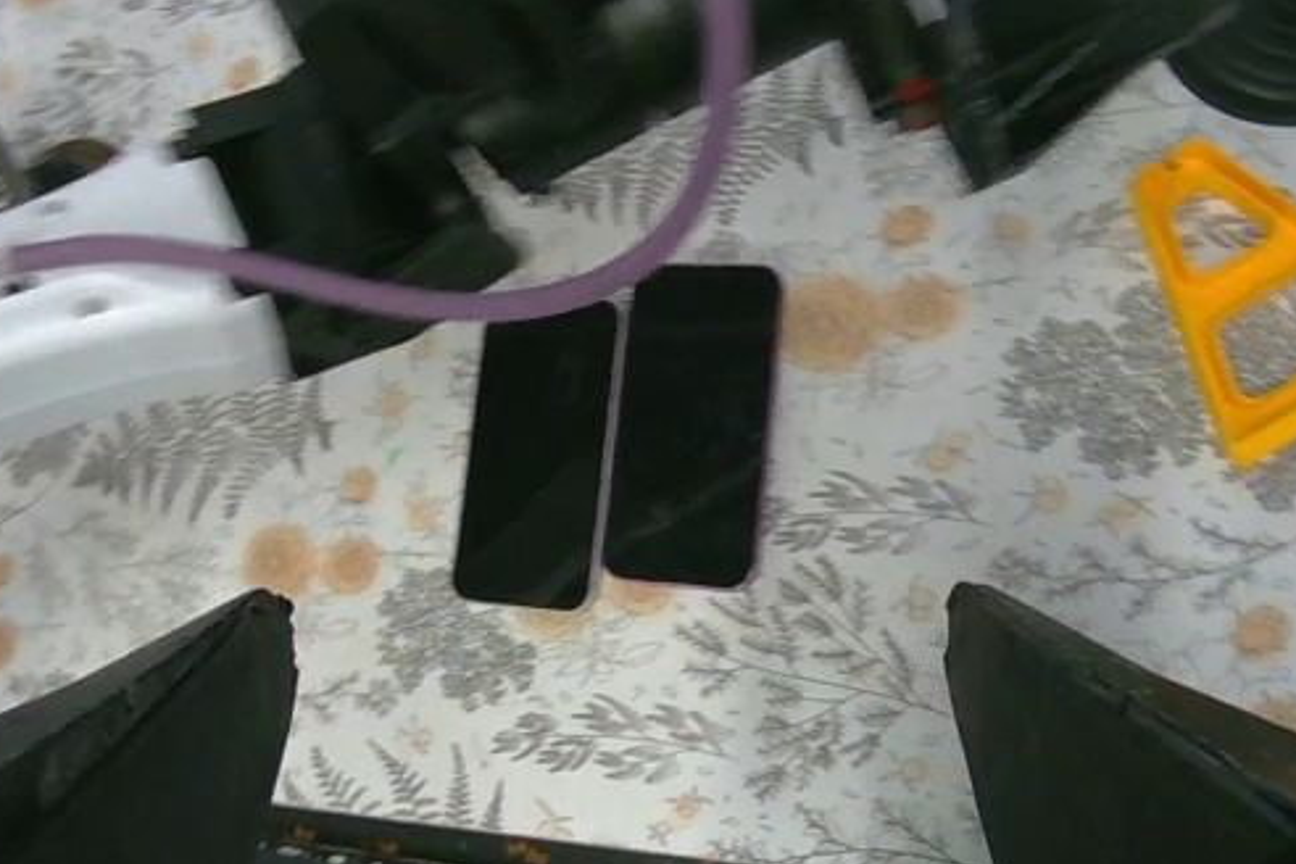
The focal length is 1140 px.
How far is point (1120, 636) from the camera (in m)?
0.452
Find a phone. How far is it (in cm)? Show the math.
Position in the image: (702, 312)
Edge pixels: (677, 583), (708, 266)
Size in the image = √((708 − 677)² + (583 − 266)²) = 319 px
Actual size ≈ 14.4 cm
Depth = focal length × actual size / size in the image = 1140 × 14.4 / 319 = 51.5 cm
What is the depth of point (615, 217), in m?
0.549
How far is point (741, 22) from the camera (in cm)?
29.1
